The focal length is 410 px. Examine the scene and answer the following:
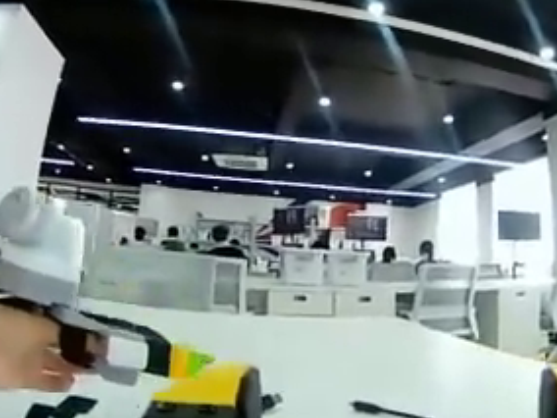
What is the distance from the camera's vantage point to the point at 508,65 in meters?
3.342

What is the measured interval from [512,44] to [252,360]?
363.3 cm

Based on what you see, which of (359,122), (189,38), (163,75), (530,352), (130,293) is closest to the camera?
(130,293)

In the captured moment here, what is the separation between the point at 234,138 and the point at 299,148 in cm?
92.0

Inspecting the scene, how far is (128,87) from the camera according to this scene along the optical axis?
15.662ft

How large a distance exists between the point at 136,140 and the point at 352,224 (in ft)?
11.049

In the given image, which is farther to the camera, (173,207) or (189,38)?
(173,207)

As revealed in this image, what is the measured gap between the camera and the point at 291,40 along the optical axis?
3583 millimetres

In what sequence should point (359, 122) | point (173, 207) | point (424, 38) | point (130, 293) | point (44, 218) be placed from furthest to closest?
point (173, 207) > point (359, 122) > point (424, 38) > point (130, 293) > point (44, 218)

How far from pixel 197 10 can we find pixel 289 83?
4.756 feet

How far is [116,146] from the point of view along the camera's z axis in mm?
6118

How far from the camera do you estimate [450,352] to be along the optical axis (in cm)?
69.2

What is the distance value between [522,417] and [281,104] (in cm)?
482.9

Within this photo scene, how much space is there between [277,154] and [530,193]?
3.759 m

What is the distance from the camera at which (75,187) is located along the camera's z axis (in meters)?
6.311

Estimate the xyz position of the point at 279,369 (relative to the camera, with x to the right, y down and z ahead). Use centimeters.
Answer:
(-0.9, 24.3, 60.1)

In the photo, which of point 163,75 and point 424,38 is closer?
point 424,38

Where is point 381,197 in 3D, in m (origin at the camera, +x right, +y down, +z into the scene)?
(1.415, -0.157, 5.594)

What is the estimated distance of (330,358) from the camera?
68.2 cm

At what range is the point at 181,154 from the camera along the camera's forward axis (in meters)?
5.852

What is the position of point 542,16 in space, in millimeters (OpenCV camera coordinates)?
(2057, -1572, 2583)

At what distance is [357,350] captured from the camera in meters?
0.755

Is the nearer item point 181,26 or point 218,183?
point 181,26
